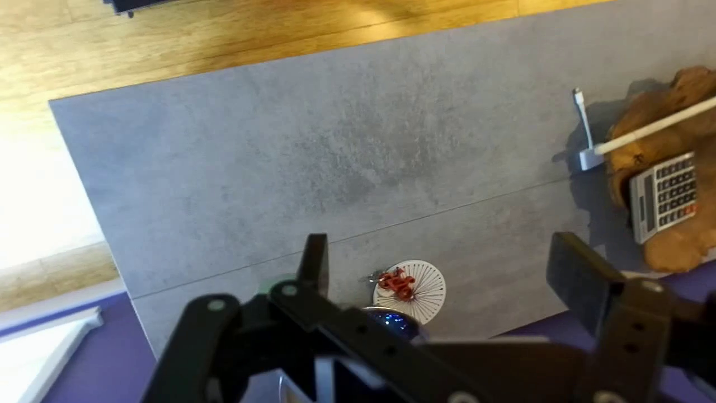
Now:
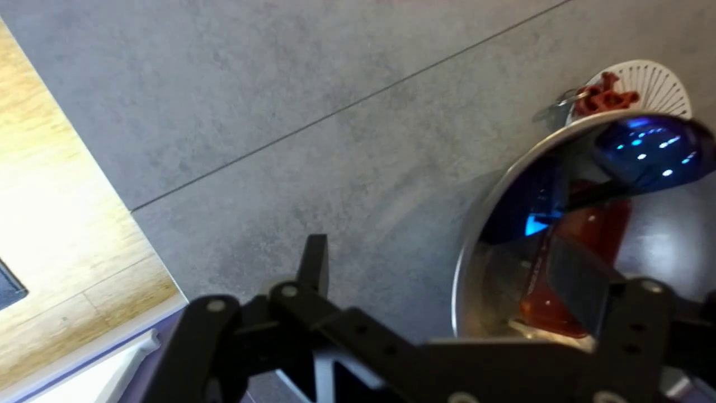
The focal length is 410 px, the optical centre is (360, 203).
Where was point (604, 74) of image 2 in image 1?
[397, 268]
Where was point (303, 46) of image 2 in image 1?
[241, 233]
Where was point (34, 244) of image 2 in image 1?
[4, 213]
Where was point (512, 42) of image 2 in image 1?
[353, 243]
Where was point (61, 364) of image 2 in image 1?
[9, 318]
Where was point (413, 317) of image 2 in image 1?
hidden
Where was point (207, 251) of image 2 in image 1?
[168, 323]
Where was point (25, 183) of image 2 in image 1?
[7, 162]
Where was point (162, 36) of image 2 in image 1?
[168, 221]
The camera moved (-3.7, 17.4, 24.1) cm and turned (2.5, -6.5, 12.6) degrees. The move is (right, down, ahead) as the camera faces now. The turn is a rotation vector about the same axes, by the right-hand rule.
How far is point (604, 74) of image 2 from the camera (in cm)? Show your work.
Match in image 1: (397, 268)
Lens distortion: small
Without the rotation = (397, 268) rotated by (-2.5, 6.5, -12.6) degrees = (460, 273)
Parallax in y = 273 - 74 = 199 px
Pixels from centre = 273 - 203 = 70 px
Depth = (focal length · move down - pixels from centre · move ahead) / parallax = (410 · 17.4 - 70 · 24.1) / 199 = (7134 - 1687) / 199 = 5447 / 199 = 27.4 cm
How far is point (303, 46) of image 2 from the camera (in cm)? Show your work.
Match in image 1: (241, 233)
Lens distortion: small
Without the rotation = (241, 233) rotated by (-2.5, 6.5, -12.6) degrees = (300, 270)
Parallax in y = 270 - 46 = 224 px
Pixels from centre = 270 - 203 = 67 px
Depth = (focal length · move down - pixels from centre · move ahead) / parallax = (410 · 17.4 - 67 · 24.1) / 224 = (7134 - 1614.7) / 224 = 5519.3 / 224 = 24.6 cm
